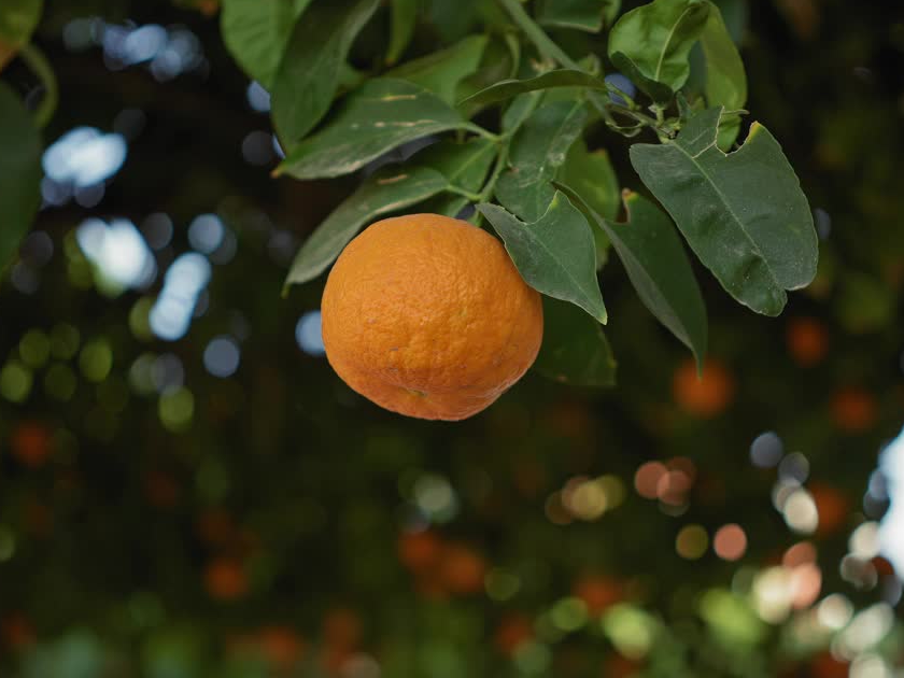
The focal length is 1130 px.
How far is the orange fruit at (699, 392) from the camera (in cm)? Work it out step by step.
Edges: (672, 389), (733, 389)
Physical size ≈ 12.6 cm
Size in pixels = 733 - 672 = 61 px
Depth = focal length · physical size / size in pixels = 1130 · 12.6 / 61 = 233.4 cm
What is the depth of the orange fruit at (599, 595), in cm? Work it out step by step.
Edges: (585, 604), (620, 582)
Physical size ≈ 12.3 cm
Size in pixels = √((620 - 585)² + (604 - 582)²) = 41 px
Depth = focal length · physical size / size in pixels = 1130 · 12.3 / 41 = 339.0 cm
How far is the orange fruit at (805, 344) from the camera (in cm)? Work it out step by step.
Edges: (806, 317), (806, 365)
Physical size ≈ 10.1 cm
Size in pixels = 365 - 317 = 48 px
Depth = focal length · physical size / size in pixels = 1130 · 10.1 / 48 = 237.8 cm
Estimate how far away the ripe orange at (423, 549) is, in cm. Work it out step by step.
Edges: (398, 549), (443, 549)
Physical size ≈ 13.8 cm
Size in pixels = 443 - 398 = 45 px
Depth = focal length · physical size / size in pixels = 1130 · 13.8 / 45 = 346.5 cm
